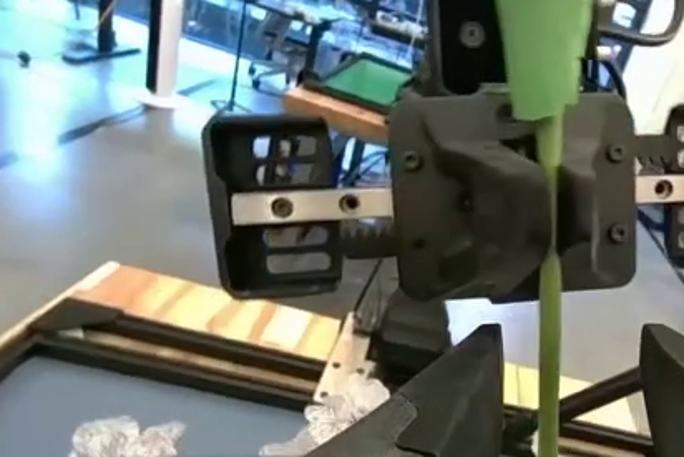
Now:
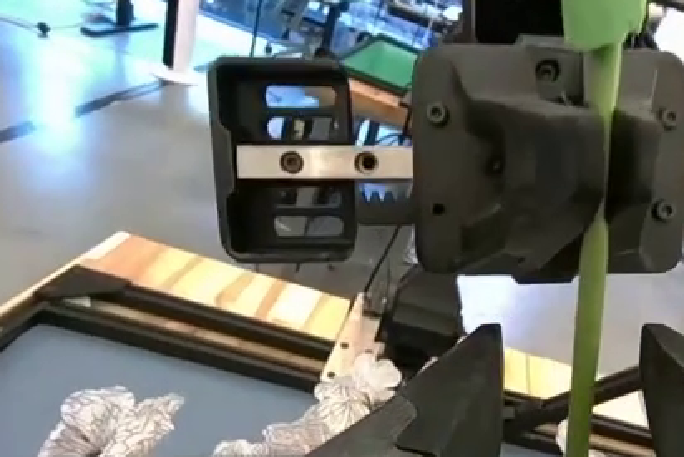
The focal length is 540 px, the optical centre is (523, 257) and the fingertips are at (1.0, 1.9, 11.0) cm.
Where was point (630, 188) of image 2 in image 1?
[571, 223]
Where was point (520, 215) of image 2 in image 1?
[491, 245]
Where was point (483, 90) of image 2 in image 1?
[450, 141]
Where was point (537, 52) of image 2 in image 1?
[496, 98]
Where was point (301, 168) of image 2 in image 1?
[291, 212]
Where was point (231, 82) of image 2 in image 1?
[224, 138]
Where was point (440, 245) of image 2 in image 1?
[420, 275]
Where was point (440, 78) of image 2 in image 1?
[412, 129]
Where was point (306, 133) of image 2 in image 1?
[292, 176]
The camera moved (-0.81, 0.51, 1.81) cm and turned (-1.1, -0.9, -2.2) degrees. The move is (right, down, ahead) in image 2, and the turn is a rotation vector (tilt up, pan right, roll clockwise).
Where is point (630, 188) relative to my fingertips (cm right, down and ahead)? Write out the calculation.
Match in image 1: (571, 223)
Lens distortion: small
Corrected for the turn = (571, 223) rotated by (1.1, 0.9, 2.2) degrees = (581, 215)
Disparity in x = 581 - 630 = -49 px
Pixels from centre = 581 - 523 = 58 px
Depth = (focal length * move right - pixels from centre * move ahead) / disparity = (540 * (-0.81) - 58 * 1.81) / (-49) = (-437.4 - 104.98) / (-49) = -542.38 / (-49) = 11.1 cm
Right of the camera = (x - centre x) * depth / focal length = (630 - 523) * 11.1 / 540 = 2.2 cm
Down from the camera = (y - centre y) * depth / focal length = (188 - 257) * 11.1 / 540 = -1.4 cm
From the fingertips = (right, down, depth) - fingertips = (2.2, -1.4, 11.1) - (1.0, 1.9, 11.0) = (1.2, -3.3, 0.1) cm
Between the fingers? no
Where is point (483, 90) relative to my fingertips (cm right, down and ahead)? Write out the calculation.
Match in image 1: (450, 141)
Lens distortion: small
Corrected for the turn = (450, 141) rotated by (1.1, 0.9, 2.2) degrees = (463, 128)
Disparity in y = 128 - 90 = 38 px
Pixels from centre = 128 - 257 = -129 px
Depth = (focal length * move down - pixels from centre * move ahead) / disparity = (540 * 0.51 - (-129) * 1.81) / 38 = (275.4 - (-233.49)) / 38 = 508.89 / 38 = 13.4 cm
Right of the camera = (x - centre x) * depth / focal length = (483 - 523) * 13.4 / 540 = -1.0 cm
Down from the camera = (y - centre y) * depth / focal length = (90 - 257) * 13.4 / 540 = -4.1 cm
From the fingertips = (right, down, depth) - fingertips = (-1.0, -4.1, 13.4) - (1.0, 1.9, 11.0) = (-2.0, -6.0, 2.4) cm
Between the fingers? no
